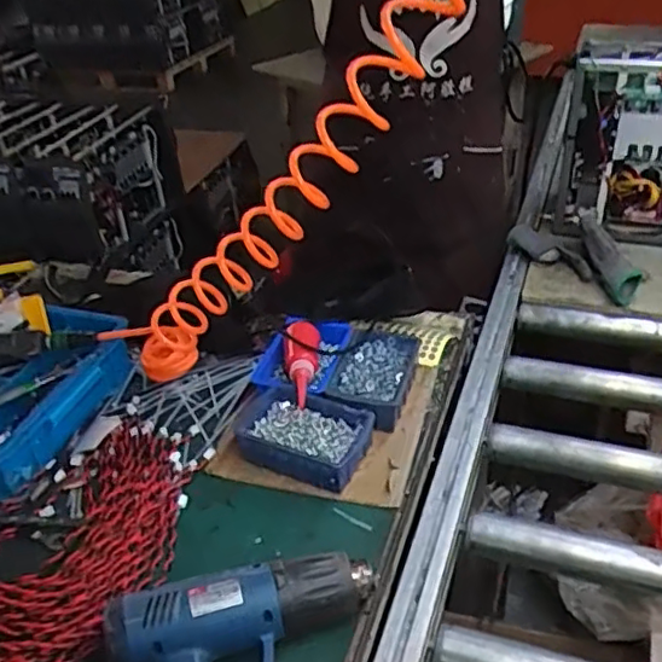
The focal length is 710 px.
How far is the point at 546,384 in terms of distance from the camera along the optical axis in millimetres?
1023

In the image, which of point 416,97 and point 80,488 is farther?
point 416,97

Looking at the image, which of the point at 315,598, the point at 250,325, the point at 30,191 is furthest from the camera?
the point at 30,191

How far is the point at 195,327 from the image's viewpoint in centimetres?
90.4

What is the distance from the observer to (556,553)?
30.29 inches

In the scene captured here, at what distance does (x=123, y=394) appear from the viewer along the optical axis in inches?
38.25

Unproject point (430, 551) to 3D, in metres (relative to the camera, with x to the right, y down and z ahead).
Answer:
(0.106, 0.234, 0.749)

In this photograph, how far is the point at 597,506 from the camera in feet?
3.874

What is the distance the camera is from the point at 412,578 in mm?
723

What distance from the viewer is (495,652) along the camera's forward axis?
2.182ft

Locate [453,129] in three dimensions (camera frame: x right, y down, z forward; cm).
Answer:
(20.2, -33.2, 116.6)

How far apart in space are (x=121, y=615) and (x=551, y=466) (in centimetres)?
55.0

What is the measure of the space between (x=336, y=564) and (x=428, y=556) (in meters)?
0.138

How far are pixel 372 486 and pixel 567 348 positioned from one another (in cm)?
51.8

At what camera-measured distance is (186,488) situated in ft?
2.661

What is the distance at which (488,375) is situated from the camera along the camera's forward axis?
1007mm

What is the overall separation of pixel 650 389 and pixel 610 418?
0.335 meters

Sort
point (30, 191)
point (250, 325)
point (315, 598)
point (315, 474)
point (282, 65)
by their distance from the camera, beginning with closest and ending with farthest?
1. point (315, 598)
2. point (315, 474)
3. point (250, 325)
4. point (30, 191)
5. point (282, 65)

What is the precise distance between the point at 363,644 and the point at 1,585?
357mm

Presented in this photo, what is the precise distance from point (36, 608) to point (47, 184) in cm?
157.6

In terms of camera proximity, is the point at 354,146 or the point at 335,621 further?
the point at 354,146

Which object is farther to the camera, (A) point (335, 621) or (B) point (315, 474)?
(B) point (315, 474)

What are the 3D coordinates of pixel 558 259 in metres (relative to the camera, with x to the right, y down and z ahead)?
(0.398, -0.126, 1.236)
